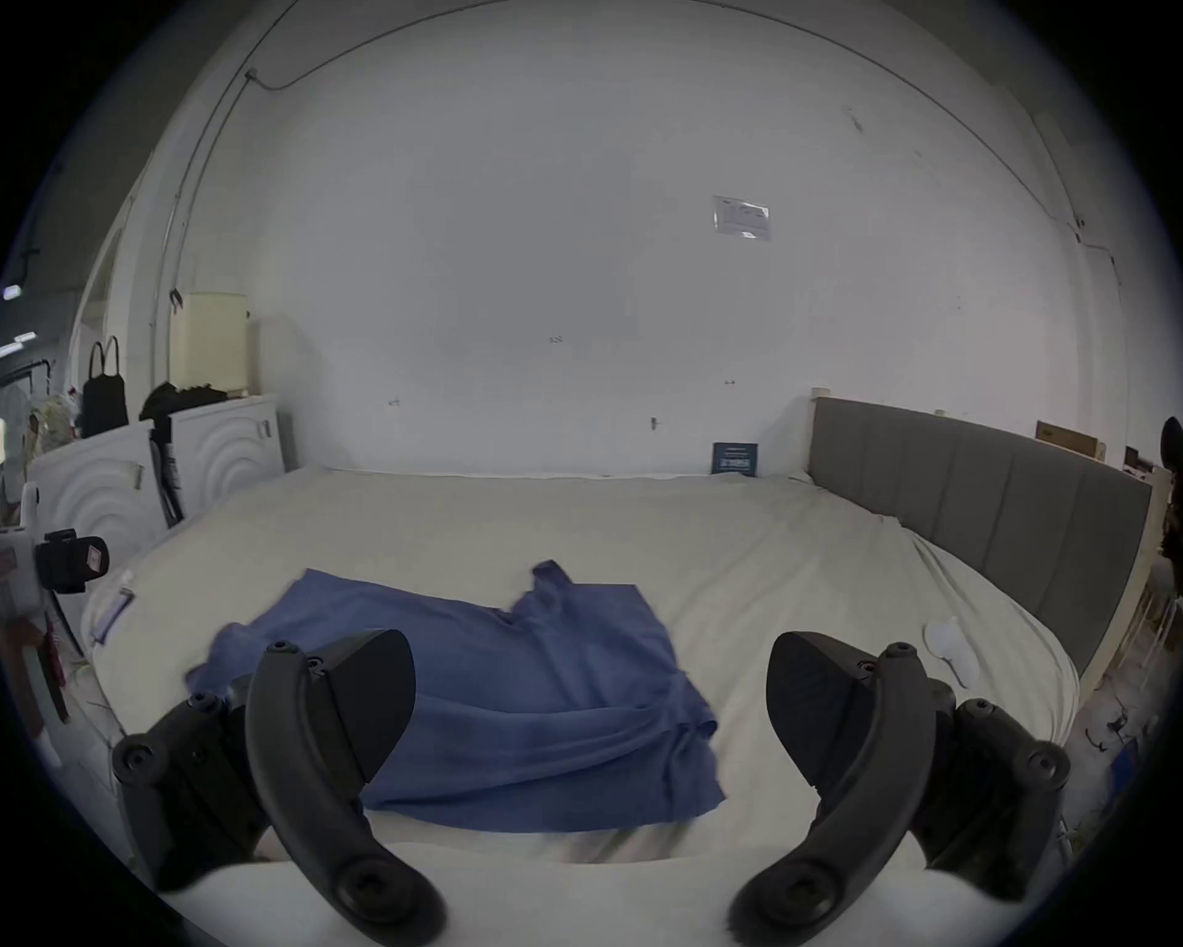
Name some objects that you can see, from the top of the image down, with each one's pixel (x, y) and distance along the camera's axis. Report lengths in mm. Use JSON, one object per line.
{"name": "dark blue box", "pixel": [742, 458], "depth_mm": 1221}
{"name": "blue shirt", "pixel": [570, 708], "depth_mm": 318}

